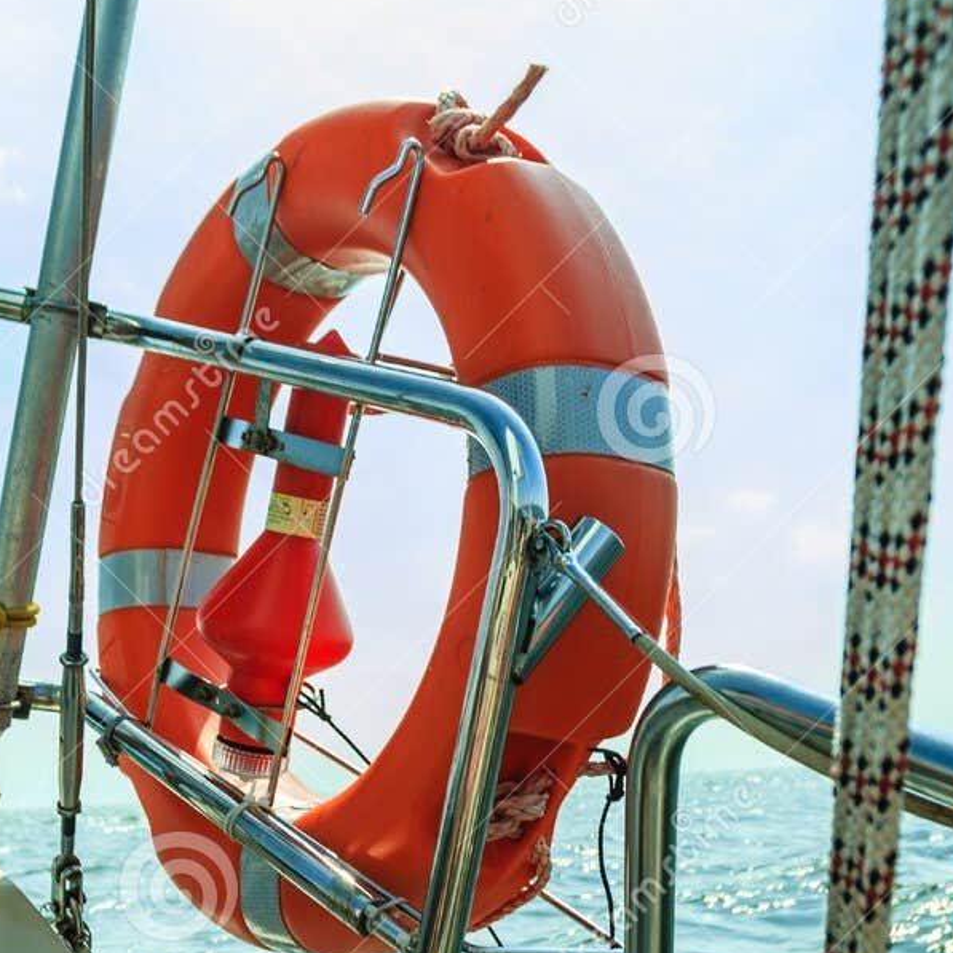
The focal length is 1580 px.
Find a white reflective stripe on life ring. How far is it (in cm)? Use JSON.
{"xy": [589, 412], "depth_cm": 124.4}
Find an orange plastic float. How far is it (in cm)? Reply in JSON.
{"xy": [511, 342], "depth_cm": 127.7}
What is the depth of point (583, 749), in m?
1.27
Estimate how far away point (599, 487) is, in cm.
122.8
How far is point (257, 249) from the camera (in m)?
1.57
